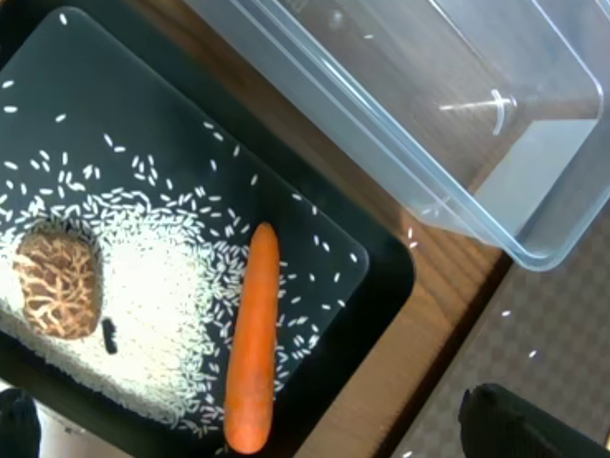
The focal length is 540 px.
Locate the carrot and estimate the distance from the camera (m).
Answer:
(248,338), 0.318 m

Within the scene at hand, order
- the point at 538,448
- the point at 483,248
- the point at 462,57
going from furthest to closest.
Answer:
the point at 483,248 → the point at 462,57 → the point at 538,448

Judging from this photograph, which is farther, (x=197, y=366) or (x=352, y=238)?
(x=352, y=238)

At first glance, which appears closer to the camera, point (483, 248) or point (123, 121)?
point (123, 121)

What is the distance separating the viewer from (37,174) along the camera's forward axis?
0.930 feet

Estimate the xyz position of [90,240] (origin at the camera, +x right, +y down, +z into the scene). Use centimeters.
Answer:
(-12.4, 0.7, 29.8)

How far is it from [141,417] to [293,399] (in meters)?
0.097

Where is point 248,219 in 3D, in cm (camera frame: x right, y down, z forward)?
(-3.6, -0.6, 33.3)

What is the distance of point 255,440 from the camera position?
0.324 metres

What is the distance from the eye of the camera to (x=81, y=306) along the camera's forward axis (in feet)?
0.918

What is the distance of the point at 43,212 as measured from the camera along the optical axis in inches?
11.29

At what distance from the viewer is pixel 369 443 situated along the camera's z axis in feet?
1.276

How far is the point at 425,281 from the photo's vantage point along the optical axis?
38.9cm

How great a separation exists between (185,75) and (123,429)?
0.687ft

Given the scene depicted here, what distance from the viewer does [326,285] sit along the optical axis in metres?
0.358

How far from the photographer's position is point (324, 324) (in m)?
0.361

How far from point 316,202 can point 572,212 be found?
0.473ft

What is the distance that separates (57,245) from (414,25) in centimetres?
26.1
